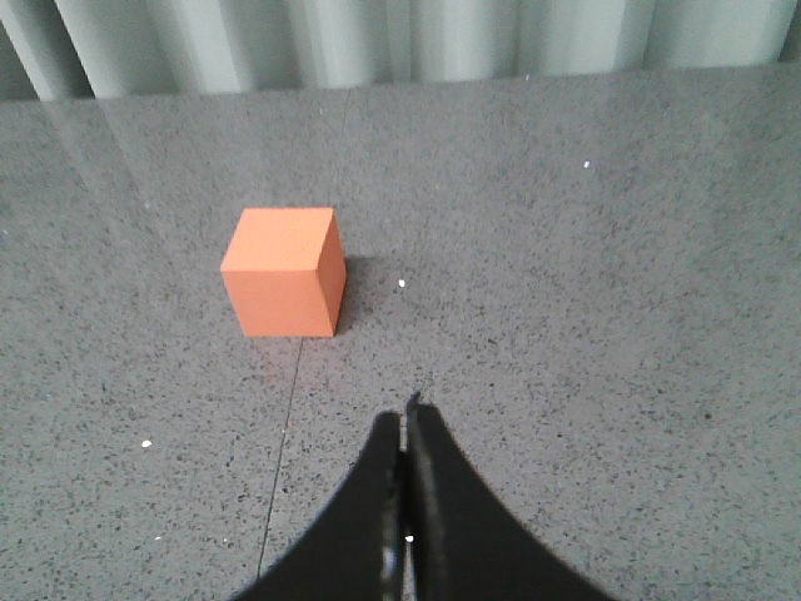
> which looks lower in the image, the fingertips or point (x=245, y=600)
point (x=245, y=600)
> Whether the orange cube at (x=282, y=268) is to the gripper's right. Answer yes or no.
no
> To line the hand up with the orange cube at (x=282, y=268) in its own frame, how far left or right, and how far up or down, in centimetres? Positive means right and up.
-7.3, -4.8
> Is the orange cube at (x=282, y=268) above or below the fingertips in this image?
above
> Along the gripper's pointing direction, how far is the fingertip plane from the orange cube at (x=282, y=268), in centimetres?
24.9
